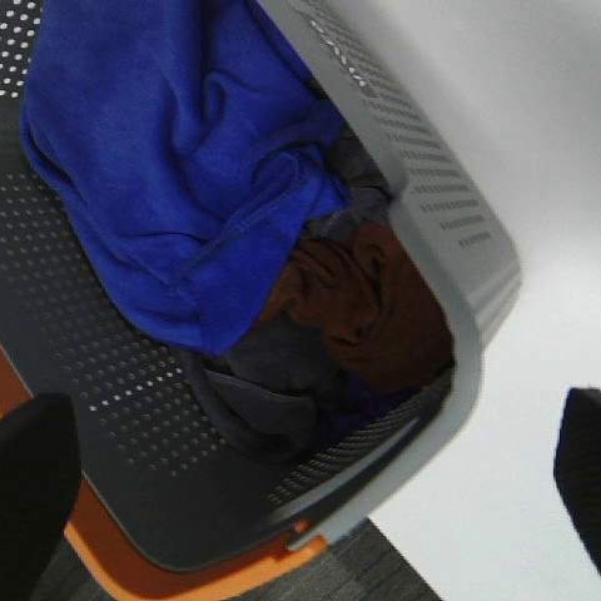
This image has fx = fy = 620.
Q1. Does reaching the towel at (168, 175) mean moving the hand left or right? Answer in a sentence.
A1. For alignment with the towel at (168, 175), the direction of travel is left.

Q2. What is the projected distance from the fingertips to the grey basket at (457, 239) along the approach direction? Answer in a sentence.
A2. Measured along the approach axis, the fingertips are short of the grey basket at (457, 239) by 0.172 m.

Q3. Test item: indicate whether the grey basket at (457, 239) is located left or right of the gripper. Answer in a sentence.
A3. To grasp the grey basket at (457, 239), the jaws have to slide right.

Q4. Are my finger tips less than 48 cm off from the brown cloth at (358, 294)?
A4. Yep.

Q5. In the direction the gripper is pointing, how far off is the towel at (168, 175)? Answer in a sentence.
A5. The approach depth from the fingertips to the towel at (168, 175) is about 0.311 m.

